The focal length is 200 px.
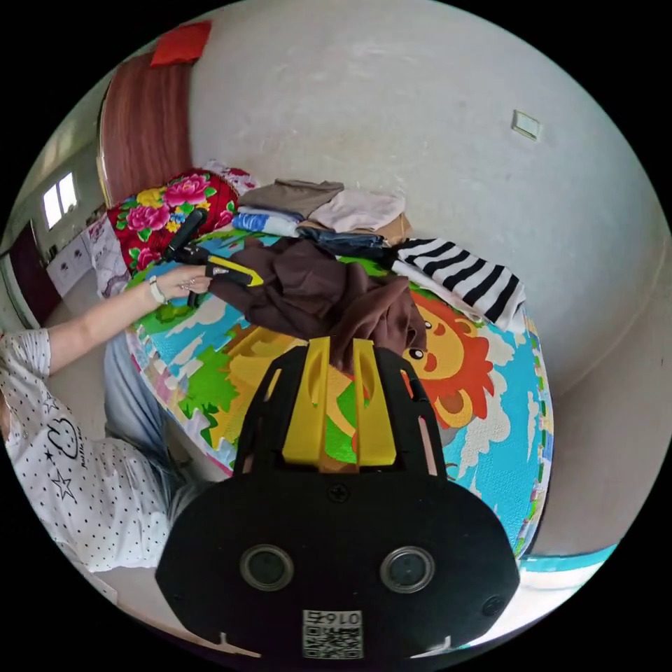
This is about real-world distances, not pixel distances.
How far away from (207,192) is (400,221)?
41.84 inches

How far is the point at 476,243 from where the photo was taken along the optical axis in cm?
72.5

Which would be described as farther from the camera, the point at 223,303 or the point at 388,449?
the point at 223,303

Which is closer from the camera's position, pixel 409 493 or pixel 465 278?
pixel 409 493

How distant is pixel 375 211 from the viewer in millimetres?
671

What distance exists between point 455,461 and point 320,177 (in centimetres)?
128.2

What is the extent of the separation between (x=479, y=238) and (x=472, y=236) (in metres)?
0.035

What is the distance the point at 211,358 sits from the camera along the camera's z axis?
388mm

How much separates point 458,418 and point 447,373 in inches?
4.14

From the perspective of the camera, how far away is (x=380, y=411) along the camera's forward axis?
0.241 ft

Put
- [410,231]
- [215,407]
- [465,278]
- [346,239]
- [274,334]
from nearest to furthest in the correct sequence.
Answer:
1. [215,407]
2. [274,334]
3. [465,278]
4. [346,239]
5. [410,231]

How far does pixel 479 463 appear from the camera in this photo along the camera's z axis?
0.269 meters

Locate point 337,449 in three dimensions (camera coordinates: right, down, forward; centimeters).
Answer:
(0.0, 17.8, 29.4)

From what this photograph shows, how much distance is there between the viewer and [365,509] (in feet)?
0.133

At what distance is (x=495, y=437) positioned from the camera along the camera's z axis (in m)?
0.297

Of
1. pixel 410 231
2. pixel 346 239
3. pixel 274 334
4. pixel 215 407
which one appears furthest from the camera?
pixel 410 231

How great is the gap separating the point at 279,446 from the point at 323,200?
96.9cm

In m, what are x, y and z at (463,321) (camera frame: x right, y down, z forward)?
(0.383, -0.058, 0.522)

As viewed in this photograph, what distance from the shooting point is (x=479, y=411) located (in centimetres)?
33.5

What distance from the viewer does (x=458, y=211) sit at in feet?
2.215

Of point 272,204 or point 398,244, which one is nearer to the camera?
point 398,244

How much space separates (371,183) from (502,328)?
2.852 ft

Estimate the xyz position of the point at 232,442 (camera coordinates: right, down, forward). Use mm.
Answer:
(-183, 177, 288)
